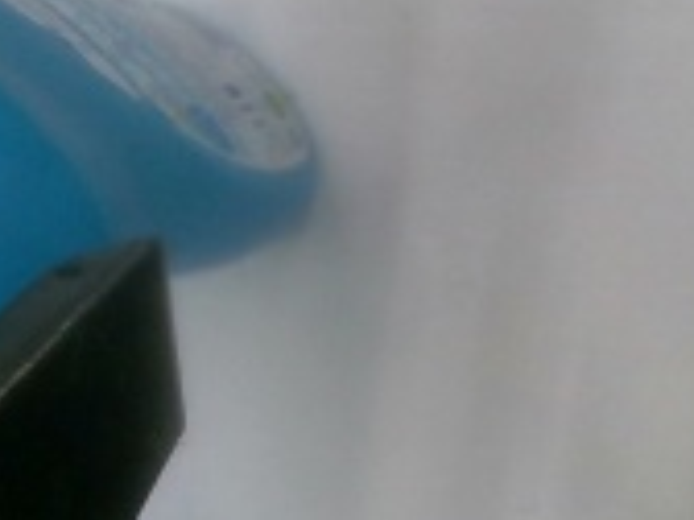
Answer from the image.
<question>For the log: distance between the surface at (390,319) and the surface at (291,2)? Answer in millimeters.</question>
<answer>109 mm.</answer>
<question>Estimate the camera's range to the surface at (225,14). Answer in millimeters.</question>
<answer>297 mm.</answer>
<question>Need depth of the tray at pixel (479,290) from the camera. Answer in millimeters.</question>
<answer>I'd need a view that shows the tray, and this one doesn't.</answer>
<question>In this picture, how far from the camera is the white sheet at pixel (530,76)? Answer in millimeters.</question>
<answer>277 mm.</answer>
